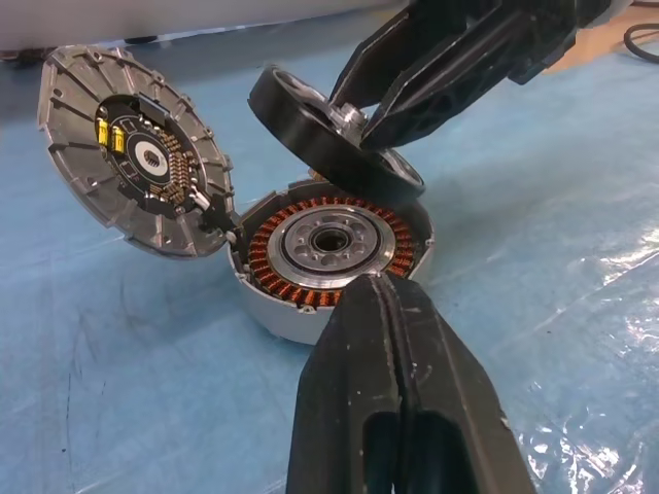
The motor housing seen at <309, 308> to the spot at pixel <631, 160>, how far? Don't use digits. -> twenty-six centimetres
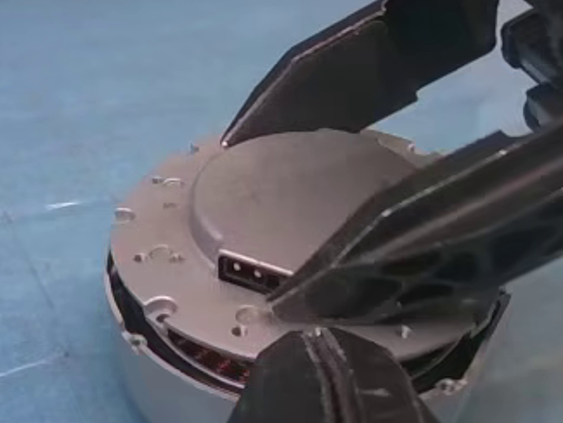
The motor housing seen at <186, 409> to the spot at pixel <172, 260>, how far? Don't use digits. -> three centimetres
